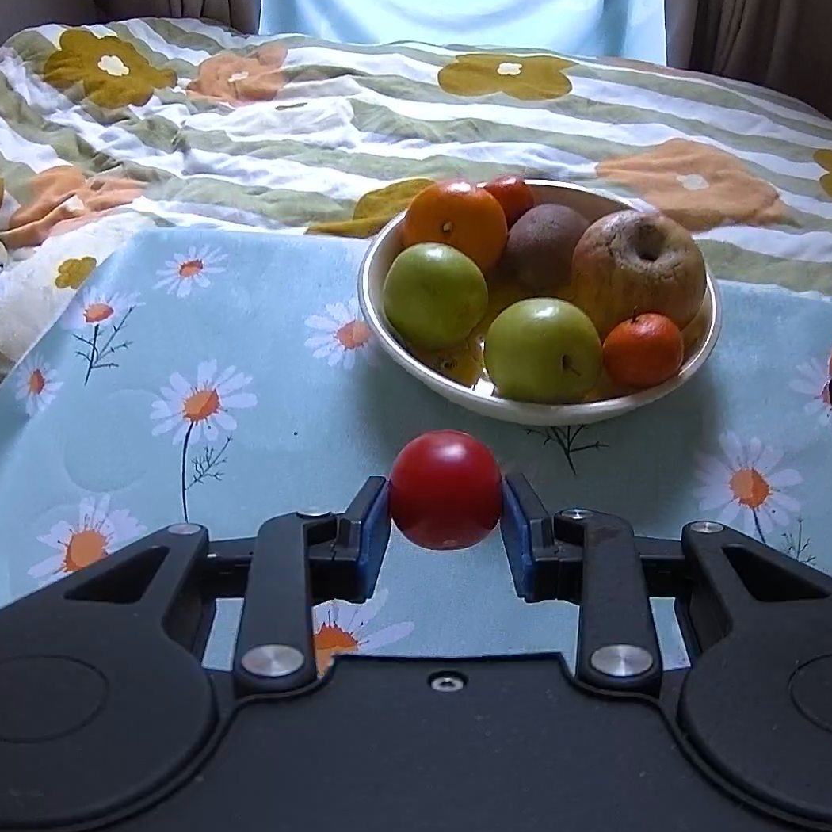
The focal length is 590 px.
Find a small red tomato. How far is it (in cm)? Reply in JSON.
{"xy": [445, 478], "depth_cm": 14.1}
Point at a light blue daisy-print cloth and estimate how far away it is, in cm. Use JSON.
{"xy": [211, 374], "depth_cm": 32.1}
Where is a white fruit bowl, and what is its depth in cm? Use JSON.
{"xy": [480, 399], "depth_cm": 25.9}
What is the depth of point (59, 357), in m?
0.326
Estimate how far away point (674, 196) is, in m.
0.771
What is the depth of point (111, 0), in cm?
128.1
